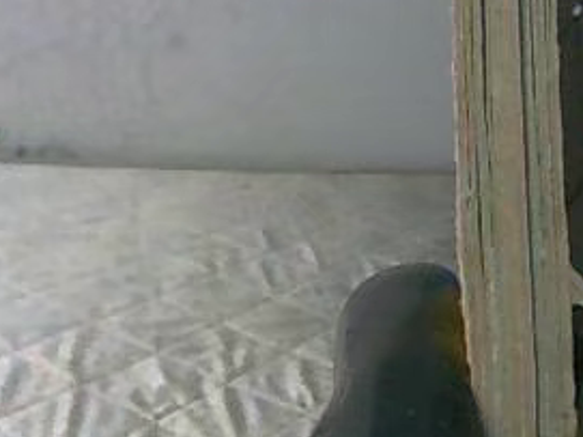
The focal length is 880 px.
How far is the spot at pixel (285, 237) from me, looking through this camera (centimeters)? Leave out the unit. 125.4
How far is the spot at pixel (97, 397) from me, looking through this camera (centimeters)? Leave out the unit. 86.3
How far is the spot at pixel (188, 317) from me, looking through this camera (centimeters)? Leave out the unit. 102.0
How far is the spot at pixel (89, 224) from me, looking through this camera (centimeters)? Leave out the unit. 125.8
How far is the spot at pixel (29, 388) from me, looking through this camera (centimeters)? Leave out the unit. 87.4
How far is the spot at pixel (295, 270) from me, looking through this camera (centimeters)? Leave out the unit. 115.4
